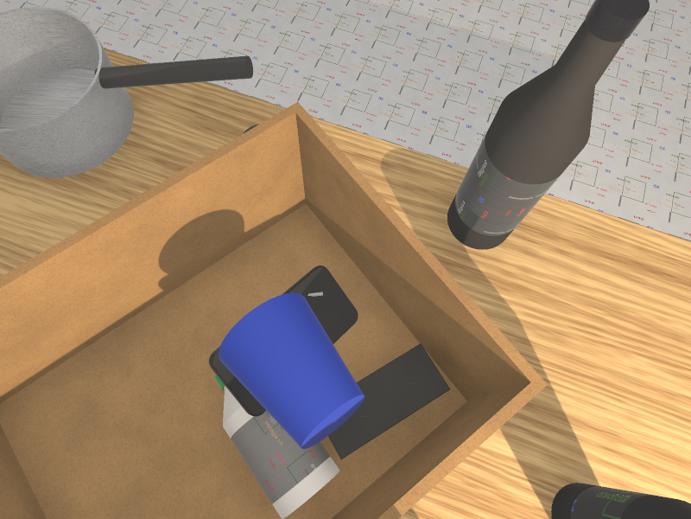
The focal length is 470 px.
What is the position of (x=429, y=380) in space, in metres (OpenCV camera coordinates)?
(0.075, 0.108, 0.422)

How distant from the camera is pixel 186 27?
185.0 centimetres

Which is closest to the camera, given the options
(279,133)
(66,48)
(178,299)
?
(279,133)

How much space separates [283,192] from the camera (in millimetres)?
506

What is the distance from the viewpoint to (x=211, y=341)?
0.501 m

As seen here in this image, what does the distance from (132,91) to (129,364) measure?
0.357 metres

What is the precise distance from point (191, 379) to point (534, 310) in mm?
377

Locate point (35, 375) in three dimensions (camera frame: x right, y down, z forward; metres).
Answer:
(-0.311, 0.117, 0.475)

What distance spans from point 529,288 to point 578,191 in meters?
1.276

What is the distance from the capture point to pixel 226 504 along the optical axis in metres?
0.446

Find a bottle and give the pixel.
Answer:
(539, 130)

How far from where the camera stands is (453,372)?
46.8 centimetres

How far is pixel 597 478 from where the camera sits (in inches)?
18.33

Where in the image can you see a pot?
[60,74]

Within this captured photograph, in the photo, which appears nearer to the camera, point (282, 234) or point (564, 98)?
point (564, 98)

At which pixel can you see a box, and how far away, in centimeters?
(389,399), 41.5 centimeters

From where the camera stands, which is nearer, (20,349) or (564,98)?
(564,98)

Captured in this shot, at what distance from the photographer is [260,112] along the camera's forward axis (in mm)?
611

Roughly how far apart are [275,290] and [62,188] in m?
0.290

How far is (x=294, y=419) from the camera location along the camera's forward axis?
32.9cm
